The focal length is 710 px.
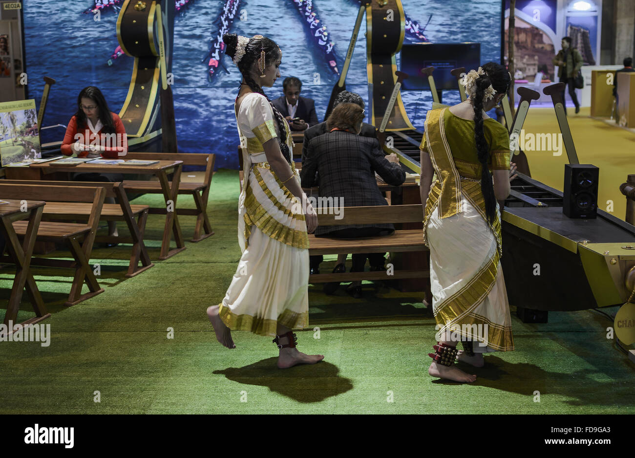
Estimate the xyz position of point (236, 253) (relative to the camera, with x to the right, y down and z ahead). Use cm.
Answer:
(-66, 20, 576)

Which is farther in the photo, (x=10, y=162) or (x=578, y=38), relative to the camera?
(x=578, y=38)

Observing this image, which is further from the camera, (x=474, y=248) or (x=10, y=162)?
(x=10, y=162)

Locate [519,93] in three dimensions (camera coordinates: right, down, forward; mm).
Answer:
(1125, -757, 3932)

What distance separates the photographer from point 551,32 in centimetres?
1622

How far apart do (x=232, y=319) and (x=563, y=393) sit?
4.97 ft

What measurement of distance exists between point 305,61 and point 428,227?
25.7 feet

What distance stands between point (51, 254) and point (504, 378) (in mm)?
4056

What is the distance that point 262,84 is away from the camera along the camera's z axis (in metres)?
3.17

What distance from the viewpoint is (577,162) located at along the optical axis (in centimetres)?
383

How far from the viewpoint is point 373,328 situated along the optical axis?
4031 millimetres

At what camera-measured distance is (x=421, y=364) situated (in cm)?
347

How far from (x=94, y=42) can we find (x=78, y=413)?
339 inches

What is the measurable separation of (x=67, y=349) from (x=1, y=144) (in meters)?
2.73

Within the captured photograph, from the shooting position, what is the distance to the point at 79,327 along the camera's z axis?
4129mm

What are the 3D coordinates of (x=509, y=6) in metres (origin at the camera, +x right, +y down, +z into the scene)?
(4.12, -4.77, 15.15)

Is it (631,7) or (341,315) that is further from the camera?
(631,7)

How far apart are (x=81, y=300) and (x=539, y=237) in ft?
9.54

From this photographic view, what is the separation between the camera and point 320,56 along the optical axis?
10641 mm

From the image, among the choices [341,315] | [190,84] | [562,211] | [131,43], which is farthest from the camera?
[190,84]

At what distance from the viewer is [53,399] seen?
10.4 feet

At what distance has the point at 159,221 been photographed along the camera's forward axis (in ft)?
23.2
